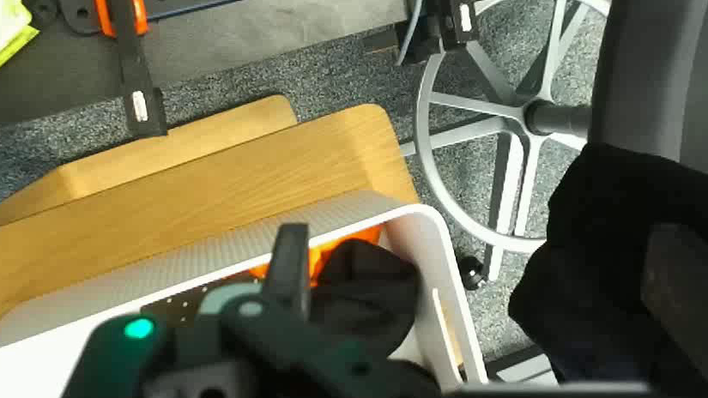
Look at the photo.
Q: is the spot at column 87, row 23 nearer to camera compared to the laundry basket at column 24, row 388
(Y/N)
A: Y
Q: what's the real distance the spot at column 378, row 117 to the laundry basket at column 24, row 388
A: about 40.0cm
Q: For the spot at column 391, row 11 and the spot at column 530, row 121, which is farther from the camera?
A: the spot at column 530, row 121
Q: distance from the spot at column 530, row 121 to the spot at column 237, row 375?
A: about 111.6cm
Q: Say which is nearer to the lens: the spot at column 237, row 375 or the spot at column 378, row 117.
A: the spot at column 237, row 375
